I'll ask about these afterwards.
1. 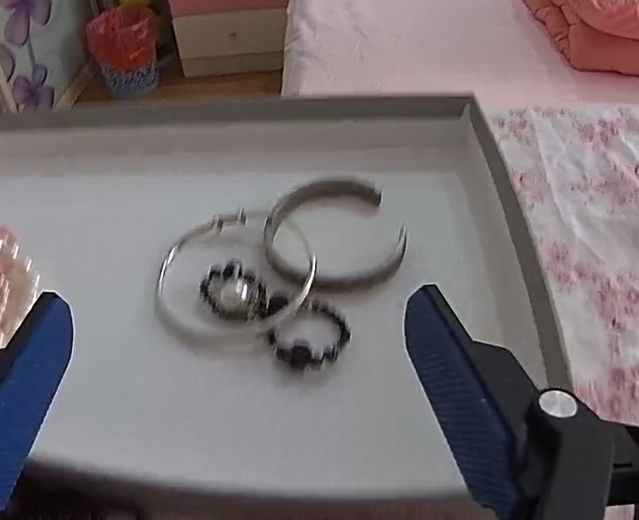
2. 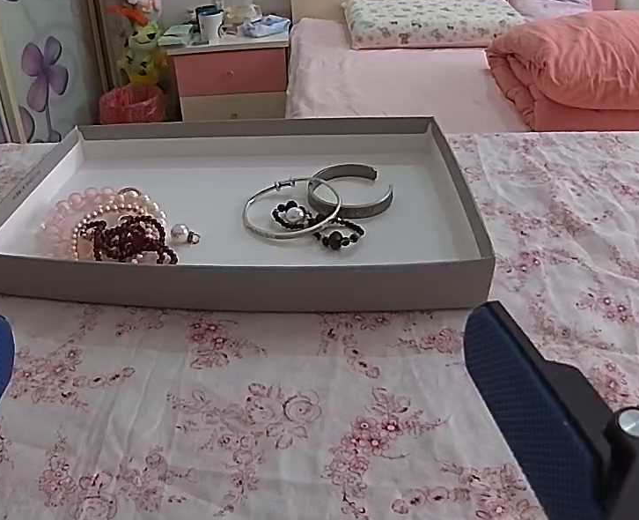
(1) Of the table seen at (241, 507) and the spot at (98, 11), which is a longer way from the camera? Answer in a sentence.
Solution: Between the spot at (98, 11) and the table seen at (241, 507), the one that lies farther from the camera is the spot at (98, 11).
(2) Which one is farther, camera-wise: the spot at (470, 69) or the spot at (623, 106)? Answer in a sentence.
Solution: Of the pair the spot at (470, 69) and the spot at (623, 106), the one farther out is the spot at (470, 69).
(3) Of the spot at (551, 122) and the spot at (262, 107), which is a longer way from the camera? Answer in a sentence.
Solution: Depth comparison of the spot at (551, 122) and the spot at (262, 107): the farther is the spot at (262, 107).
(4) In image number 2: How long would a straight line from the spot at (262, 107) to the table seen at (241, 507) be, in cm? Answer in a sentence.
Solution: In the real scene, the spot at (262, 107) and the table seen at (241, 507) are separated by 197.0cm, point to point.
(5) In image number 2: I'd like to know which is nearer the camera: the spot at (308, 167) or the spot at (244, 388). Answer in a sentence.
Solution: Looking at the spot at (308, 167) and the spot at (244, 388), the camera sits closer to the spot at (244, 388).
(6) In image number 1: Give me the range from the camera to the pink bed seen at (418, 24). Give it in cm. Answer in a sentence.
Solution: The pink bed seen at (418, 24) is at a depth of 113.4cm.
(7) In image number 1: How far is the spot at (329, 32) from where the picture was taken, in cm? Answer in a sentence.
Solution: The range from the camera to the spot at (329, 32) is 113.8cm.
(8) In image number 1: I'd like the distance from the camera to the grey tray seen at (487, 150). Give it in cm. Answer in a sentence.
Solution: From the look of it, the grey tray seen at (487, 150) is 25.4cm from the camera.
